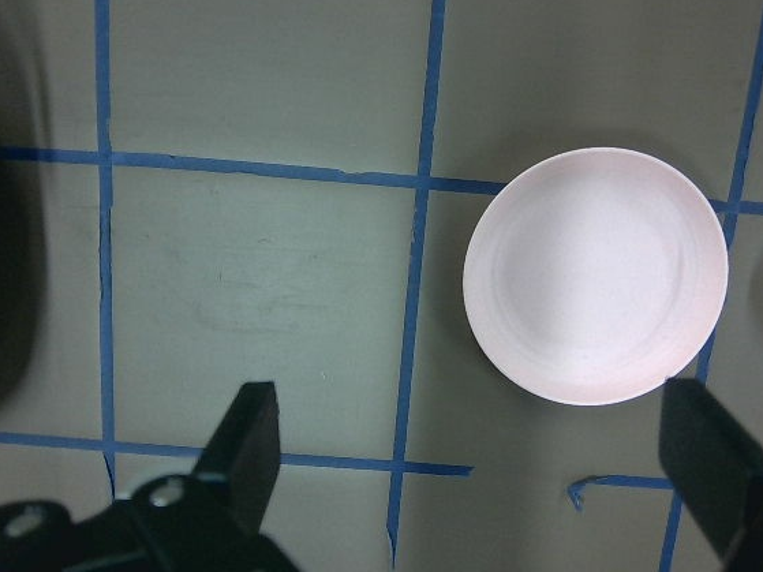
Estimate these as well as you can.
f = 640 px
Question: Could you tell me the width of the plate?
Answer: I'd estimate 7.6 inches.

